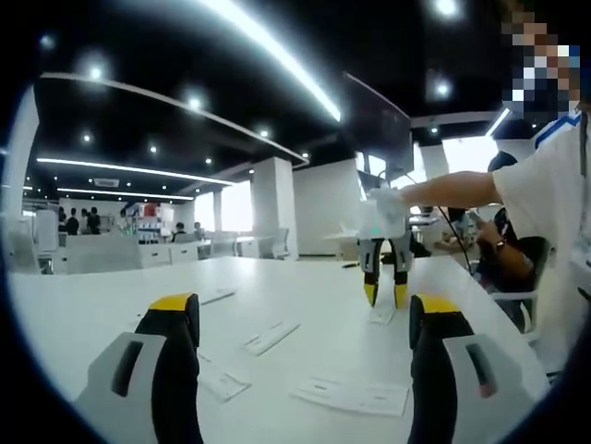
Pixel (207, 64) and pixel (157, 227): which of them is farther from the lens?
pixel (157, 227)
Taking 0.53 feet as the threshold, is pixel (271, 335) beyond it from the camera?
yes
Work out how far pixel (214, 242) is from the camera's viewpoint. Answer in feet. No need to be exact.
7
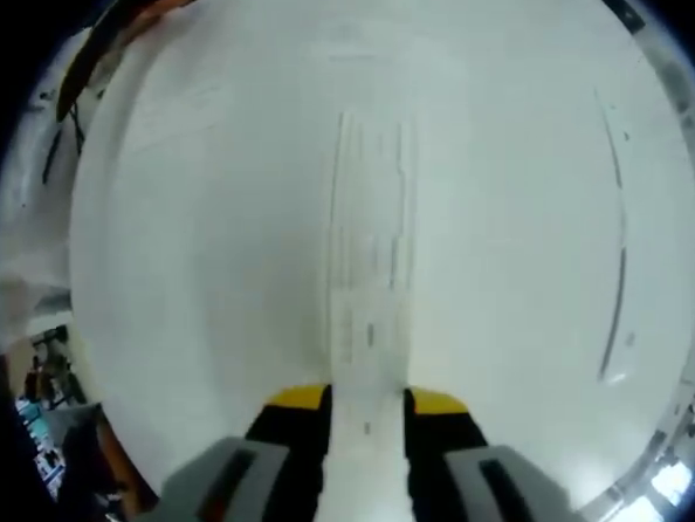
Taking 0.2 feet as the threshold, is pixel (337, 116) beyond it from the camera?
yes
